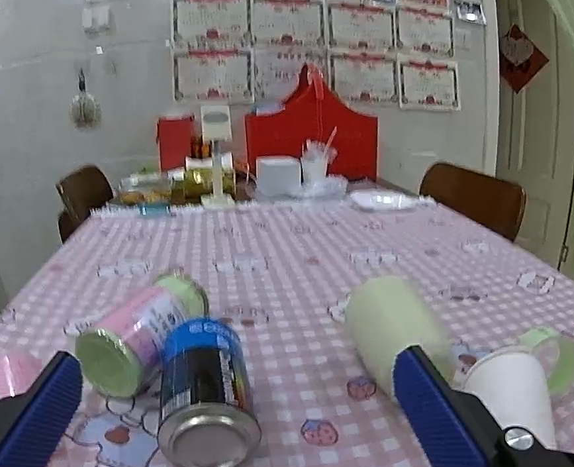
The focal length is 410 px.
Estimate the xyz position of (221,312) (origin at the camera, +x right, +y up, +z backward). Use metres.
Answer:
(-0.075, -0.092, -0.463)

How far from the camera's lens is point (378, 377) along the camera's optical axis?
12.16 inches

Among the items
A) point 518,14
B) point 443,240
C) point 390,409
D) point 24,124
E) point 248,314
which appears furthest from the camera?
point 518,14

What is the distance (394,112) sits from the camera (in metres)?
1.475

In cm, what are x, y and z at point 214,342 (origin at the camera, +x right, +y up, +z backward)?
(-5.2, -8.0, -28.9)

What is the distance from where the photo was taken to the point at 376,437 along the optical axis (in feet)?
0.914

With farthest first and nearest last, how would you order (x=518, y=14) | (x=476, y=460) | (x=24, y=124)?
(x=518, y=14) → (x=24, y=124) → (x=476, y=460)

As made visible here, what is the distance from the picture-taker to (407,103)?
58.04 inches

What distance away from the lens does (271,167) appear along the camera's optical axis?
1027 mm

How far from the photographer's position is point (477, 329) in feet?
1.398

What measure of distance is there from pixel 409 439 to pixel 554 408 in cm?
15.0

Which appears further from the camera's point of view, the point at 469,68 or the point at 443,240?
the point at 469,68

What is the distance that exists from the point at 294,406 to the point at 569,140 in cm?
239.2

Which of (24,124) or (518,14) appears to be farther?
(518,14)

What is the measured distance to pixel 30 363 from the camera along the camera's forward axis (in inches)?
9.89

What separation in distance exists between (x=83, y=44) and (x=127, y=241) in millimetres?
939

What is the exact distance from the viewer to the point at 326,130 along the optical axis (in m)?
1.231

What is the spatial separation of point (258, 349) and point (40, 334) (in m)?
0.243

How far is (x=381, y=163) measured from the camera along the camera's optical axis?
152.3 centimetres

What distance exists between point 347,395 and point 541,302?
344 millimetres

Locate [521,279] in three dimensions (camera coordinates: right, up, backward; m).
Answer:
(0.364, -0.068, -0.553)

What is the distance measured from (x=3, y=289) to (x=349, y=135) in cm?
145.1

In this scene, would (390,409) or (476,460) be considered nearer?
(476,460)
